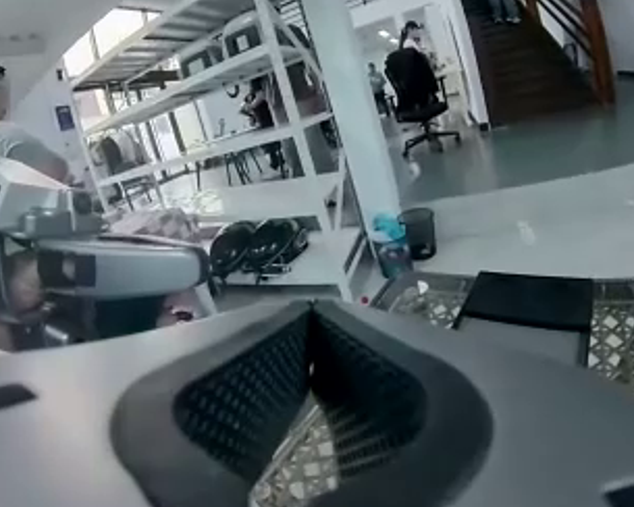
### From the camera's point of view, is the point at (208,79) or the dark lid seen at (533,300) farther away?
The point at (208,79)

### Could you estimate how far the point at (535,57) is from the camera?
About 3.19 m

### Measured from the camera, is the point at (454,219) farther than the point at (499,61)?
Nope

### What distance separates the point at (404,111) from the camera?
About 3.10 m

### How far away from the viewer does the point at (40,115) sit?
About 4.01 m

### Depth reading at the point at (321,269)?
About 1.94 m

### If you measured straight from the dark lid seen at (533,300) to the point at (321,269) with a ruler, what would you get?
About 1.50 m

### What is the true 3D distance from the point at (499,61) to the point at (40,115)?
About 7.49 m

